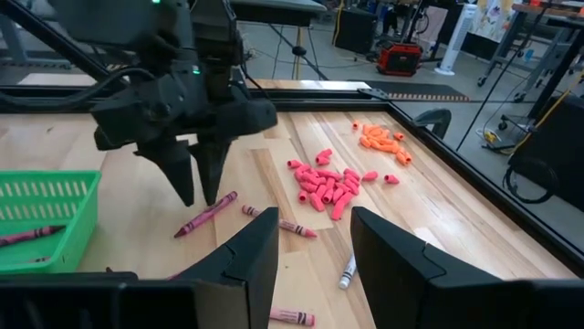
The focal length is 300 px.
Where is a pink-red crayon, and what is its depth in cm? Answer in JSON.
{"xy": [213, 209], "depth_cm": 33.7}
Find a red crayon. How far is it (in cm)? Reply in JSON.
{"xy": [248, 209], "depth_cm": 34.7}
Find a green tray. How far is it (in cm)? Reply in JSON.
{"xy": [47, 197], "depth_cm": 28.7}
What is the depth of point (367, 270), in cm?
9.0
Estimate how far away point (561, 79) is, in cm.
254.1
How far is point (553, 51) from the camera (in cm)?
291.6
